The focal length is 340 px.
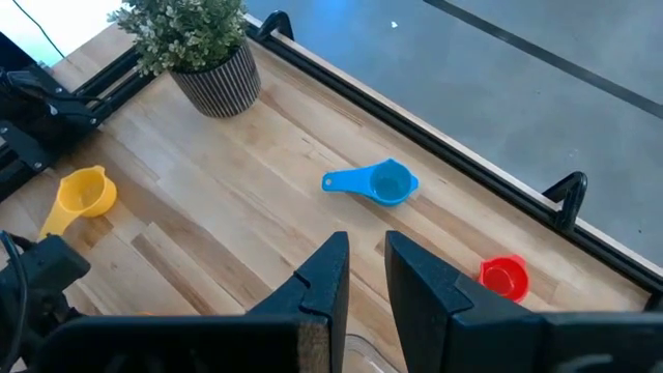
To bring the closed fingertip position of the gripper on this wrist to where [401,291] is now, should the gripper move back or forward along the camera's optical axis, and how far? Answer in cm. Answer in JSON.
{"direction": "back", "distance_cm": 2.3}

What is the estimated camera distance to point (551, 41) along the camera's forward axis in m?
1.743

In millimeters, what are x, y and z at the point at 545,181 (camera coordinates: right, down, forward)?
(885, -25, 1425)

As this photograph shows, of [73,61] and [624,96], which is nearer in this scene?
[73,61]

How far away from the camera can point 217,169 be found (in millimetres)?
552

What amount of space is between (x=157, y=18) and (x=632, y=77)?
6.871 ft

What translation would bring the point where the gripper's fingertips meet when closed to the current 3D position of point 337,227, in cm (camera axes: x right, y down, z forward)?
(-1.2, 4.1, 39.6)

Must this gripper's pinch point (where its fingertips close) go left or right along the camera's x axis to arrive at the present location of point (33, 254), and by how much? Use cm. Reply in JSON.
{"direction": "left", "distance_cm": 30.0}

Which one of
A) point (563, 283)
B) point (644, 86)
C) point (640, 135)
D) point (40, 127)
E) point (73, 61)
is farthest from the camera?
point (644, 86)

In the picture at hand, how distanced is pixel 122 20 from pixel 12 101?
0.208 m

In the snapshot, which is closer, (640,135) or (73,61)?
(73,61)

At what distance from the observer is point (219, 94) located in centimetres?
53.2

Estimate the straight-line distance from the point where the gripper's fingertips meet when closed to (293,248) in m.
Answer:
0.400

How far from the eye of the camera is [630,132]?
1514mm

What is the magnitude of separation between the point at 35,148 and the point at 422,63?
159.3cm

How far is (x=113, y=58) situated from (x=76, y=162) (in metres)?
0.224

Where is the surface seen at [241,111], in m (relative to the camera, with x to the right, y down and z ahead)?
(-0.169, -0.135, 0.592)

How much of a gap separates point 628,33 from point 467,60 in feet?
2.854

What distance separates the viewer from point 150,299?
0.474m

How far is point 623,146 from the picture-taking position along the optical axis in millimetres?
1484

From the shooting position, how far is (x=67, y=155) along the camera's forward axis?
572 mm

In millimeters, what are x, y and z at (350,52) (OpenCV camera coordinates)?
(67, -711, 1761)

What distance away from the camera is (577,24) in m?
1.785

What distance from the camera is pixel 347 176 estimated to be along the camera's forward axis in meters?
0.503

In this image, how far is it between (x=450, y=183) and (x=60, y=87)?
2.296 feet

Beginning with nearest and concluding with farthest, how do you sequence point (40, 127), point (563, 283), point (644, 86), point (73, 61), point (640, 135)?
point (563, 283) < point (40, 127) < point (73, 61) < point (640, 135) < point (644, 86)

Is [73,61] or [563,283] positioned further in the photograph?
[73,61]
